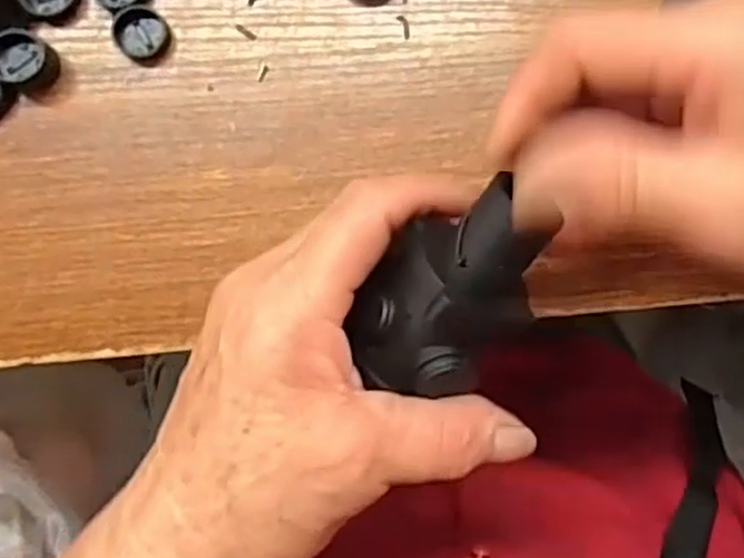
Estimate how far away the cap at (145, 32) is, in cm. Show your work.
Edges: (112, 35), (172, 35)
Actual size: about 2.5 cm
Size in pixels = 172 - 112 = 60 px
Focal length: about 730 px
Distance = focal length * actual size / size in pixels = 730 * 2.5 / 60 = 30.4 cm
